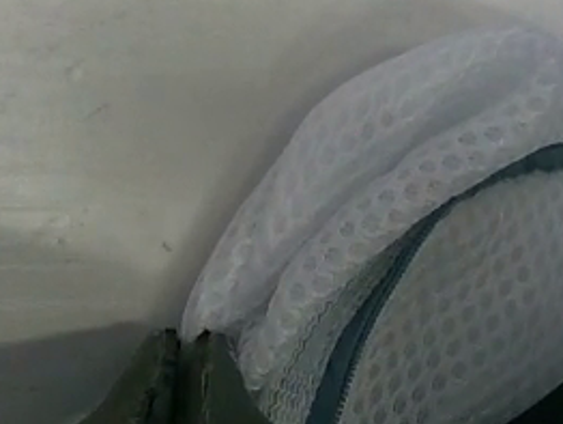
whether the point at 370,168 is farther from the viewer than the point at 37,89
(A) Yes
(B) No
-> A
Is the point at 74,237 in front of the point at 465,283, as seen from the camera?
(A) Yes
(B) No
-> A
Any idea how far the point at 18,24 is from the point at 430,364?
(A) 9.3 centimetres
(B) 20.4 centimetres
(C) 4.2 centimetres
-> A
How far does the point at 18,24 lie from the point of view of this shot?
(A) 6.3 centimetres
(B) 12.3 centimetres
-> B
